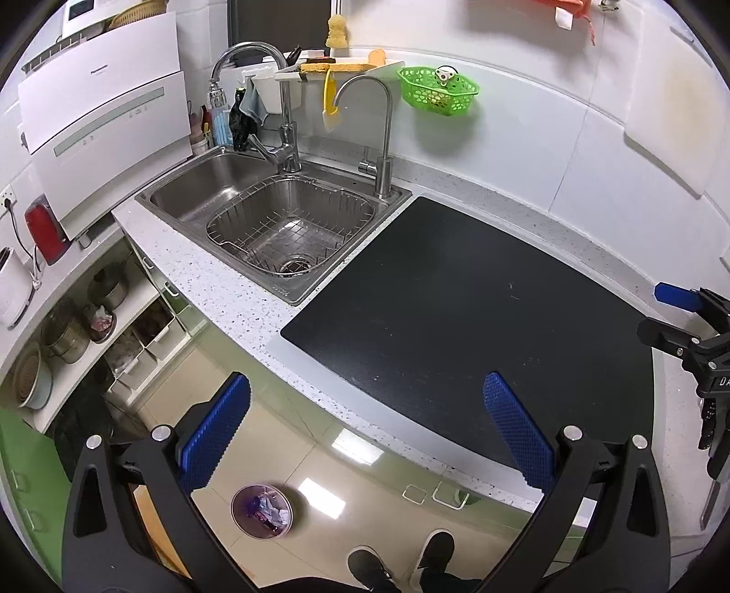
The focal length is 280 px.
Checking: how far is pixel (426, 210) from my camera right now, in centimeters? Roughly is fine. 58
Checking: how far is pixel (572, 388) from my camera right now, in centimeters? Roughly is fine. 32
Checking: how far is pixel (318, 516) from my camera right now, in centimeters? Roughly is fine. 80
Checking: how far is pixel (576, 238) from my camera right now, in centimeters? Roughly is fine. 49
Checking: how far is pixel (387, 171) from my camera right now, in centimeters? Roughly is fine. 56
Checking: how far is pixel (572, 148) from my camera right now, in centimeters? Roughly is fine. 38
